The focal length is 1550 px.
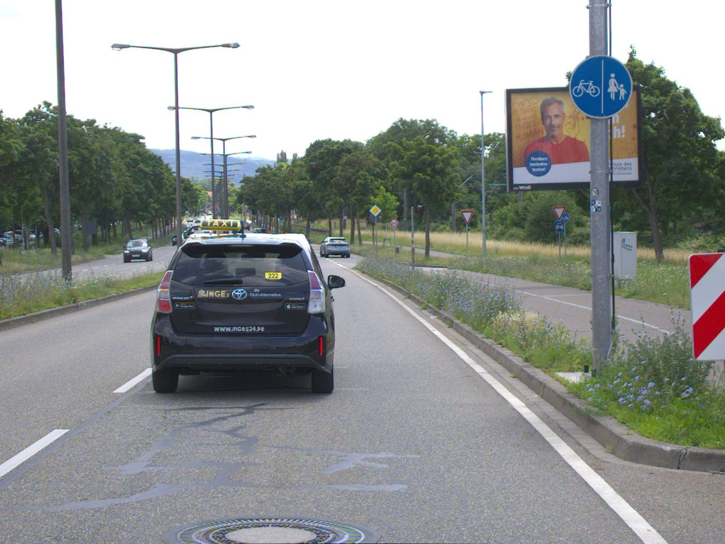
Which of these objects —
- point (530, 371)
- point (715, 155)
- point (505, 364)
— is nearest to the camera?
point (530, 371)

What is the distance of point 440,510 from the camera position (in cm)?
885

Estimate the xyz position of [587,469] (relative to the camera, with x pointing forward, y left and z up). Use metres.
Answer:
(10.52, -1.52, -1.33)

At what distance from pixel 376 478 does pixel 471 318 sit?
17.3 metres

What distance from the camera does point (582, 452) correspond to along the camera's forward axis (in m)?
11.4

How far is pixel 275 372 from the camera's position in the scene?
1353cm

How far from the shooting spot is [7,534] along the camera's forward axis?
8.02 meters

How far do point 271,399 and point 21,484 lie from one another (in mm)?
5391

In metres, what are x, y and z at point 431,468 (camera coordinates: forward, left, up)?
(10.42, -0.46, -1.31)

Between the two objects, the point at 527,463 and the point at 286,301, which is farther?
the point at 286,301

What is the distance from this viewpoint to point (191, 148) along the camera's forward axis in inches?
2702

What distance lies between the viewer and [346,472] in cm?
1031

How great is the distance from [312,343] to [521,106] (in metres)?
30.0

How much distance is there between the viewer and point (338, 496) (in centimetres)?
925

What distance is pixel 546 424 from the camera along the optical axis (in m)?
13.0

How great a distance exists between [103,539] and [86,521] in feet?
1.24

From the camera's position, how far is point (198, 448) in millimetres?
11323

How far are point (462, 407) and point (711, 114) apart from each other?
2616 inches

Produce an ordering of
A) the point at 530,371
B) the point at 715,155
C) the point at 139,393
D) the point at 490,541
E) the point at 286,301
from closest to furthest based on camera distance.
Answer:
the point at 490,541, the point at 286,301, the point at 139,393, the point at 530,371, the point at 715,155

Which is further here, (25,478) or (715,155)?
(715,155)

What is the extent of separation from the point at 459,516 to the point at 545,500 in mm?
808

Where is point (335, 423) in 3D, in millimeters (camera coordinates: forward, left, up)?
(13000, 223, -1256)

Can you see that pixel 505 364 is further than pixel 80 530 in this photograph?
Yes
